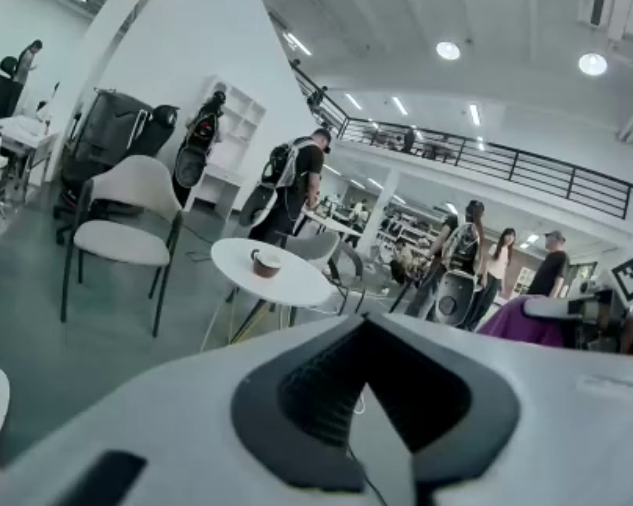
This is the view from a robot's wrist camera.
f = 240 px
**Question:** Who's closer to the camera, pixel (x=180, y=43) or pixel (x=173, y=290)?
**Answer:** pixel (x=173, y=290)

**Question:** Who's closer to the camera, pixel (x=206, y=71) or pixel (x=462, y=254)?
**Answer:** pixel (x=462, y=254)

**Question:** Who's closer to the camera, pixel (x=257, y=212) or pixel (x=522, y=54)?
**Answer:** pixel (x=257, y=212)

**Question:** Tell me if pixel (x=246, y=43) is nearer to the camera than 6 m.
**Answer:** yes

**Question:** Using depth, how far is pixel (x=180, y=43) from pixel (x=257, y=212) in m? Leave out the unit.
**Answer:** 2.79

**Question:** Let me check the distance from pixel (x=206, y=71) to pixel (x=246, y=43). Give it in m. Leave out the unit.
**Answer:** 0.84

